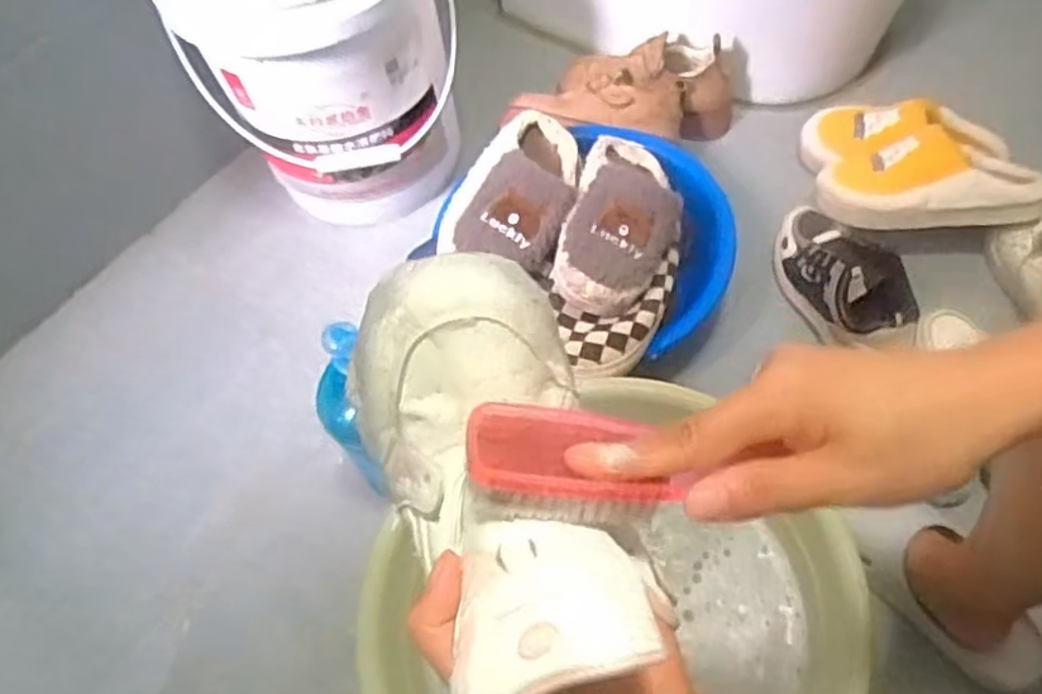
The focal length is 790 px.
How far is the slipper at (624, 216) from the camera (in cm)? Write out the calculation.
Opposite edges: (630, 141), (569, 314)
Real span across the line of sight ≈ 19.5 cm
Span in pixels = sqrt((630 - 569)^2 + (314 - 141)^2) = 183 px
Distance = focal length * real span / span in pixels = 790 * 19.5 / 183 = 84.2 cm
